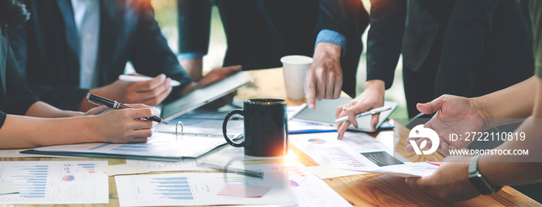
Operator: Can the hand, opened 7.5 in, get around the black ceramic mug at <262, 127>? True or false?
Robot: true
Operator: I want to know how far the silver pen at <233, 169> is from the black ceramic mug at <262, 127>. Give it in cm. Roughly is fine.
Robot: About 10 cm.
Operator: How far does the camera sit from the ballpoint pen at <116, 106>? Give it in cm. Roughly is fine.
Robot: I'd estimate 98 cm.
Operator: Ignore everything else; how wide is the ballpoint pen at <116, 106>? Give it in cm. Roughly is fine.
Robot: Around 1 cm across.
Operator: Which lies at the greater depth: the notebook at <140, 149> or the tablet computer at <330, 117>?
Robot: The tablet computer is more distant.
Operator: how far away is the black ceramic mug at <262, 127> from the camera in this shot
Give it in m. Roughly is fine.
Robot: Depth: 0.89 m.
